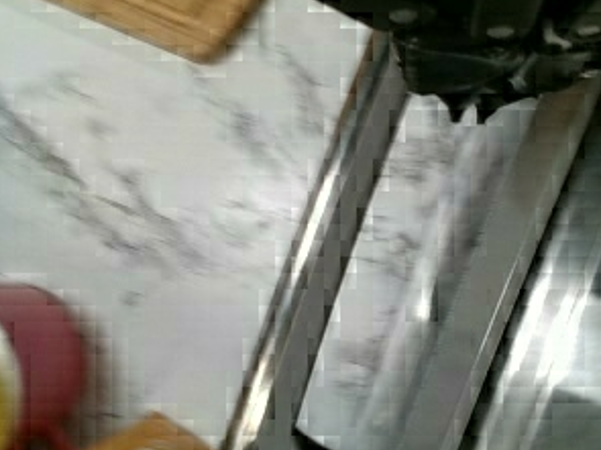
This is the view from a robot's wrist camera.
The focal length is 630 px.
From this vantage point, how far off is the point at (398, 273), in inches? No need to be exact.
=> I'd say 15 inches.
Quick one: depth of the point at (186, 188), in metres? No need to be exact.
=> 0.41 metres, roughly.
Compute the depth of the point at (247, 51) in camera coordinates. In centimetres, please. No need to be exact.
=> The point at (247, 51) sits about 40 centimetres away.
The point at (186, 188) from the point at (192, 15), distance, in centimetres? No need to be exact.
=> About 11 centimetres, straight-line.
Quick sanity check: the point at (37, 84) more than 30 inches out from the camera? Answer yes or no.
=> No.
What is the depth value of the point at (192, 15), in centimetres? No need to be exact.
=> 39 centimetres or so.
